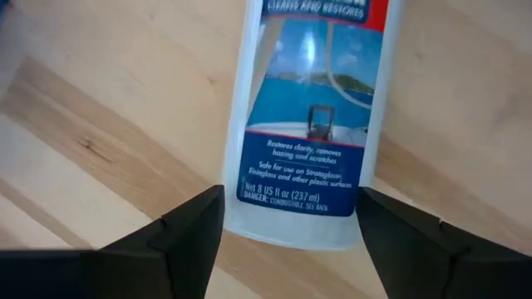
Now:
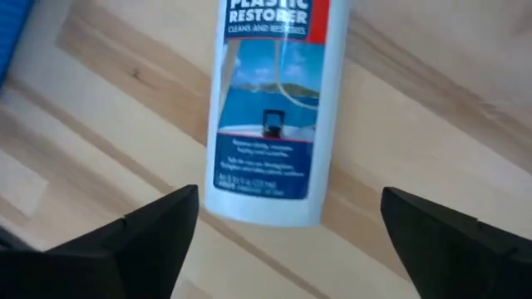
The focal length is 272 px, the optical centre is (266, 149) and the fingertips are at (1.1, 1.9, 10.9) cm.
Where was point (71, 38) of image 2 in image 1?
[17, 103]
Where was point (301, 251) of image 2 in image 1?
out of view
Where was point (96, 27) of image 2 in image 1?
[47, 94]
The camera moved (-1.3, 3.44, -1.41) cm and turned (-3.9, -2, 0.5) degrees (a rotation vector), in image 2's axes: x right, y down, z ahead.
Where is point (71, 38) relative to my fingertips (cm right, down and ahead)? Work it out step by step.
In image 1: (17, 103)
Lens distortion: small
With the camera's turn undone = (17, 103) rotated by (3.9, 2, -0.5) degrees = (30, 88)
Parallax in y = 88 - 38 = 50 px
Pixels from centre = 88 - 149 = -61 px
Depth = (focal length × move down - pixels from centre × move ahead) / parallax = (272 × 3.44 - (-61) × (-1.41)) / 50 = (935.68 - 86.01) / 50 = 849.67 / 50 = 17.0 cm
Right of the camera ≈ -12.4 cm
Down from the camera ≈ -7.0 cm
From the fingertips = (right, down, depth) - fingertips = (-12.4, -7.0, 17.0) - (1.1, 1.9, 10.9) = (-13.5, -8.9, 6.1) cm
Between the fingers? no
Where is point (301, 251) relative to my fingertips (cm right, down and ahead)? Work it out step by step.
In image 1: out of view, so can't triangulate
Depth by eye ≈ 16.6 cm
Right of the camera = (x - centre x) × depth / focal length = (301 - 266) × 16.6 / 272 = 2.1 cm
Down from the camera = (y - centre y) × depth / focal length = (251 - 149) × 16.6 / 272 = 6.2 cm
From the fingertips = (right, down, depth) - fingertips = (2.1, 6.2, 16.6) - (1.1, 1.9, 10.9) = (1.0, 4.3, 5.7) cm
Between the fingers? no
